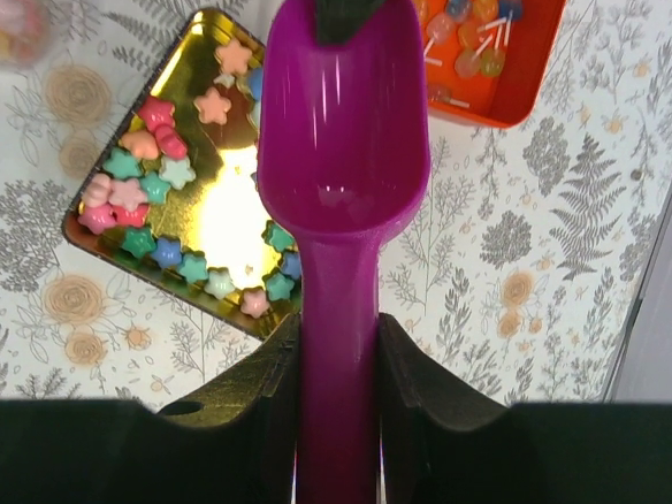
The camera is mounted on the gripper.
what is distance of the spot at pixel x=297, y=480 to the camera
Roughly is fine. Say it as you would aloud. One hundred fifteen millimetres
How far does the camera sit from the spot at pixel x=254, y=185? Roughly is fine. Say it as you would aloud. Three hundred fifty-five millimetres
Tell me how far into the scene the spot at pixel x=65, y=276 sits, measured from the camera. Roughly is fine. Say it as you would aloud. Three hundred thirty-six millimetres
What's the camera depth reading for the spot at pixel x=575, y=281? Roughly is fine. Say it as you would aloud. Five hundred millimetres
